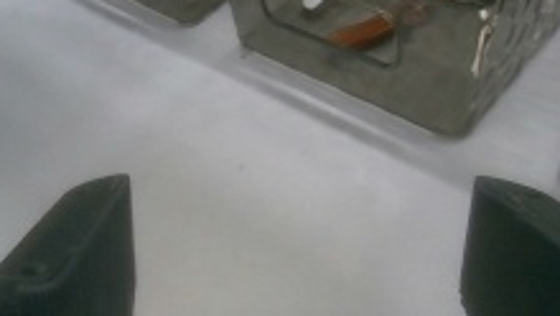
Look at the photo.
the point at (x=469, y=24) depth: 0.22 meters.
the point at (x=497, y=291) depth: 0.09 meters.
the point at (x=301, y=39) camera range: 0.29 meters.
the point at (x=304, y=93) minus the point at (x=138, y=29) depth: -0.06 meters.
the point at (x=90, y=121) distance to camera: 0.32 meters.
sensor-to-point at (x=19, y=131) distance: 0.32 meters.
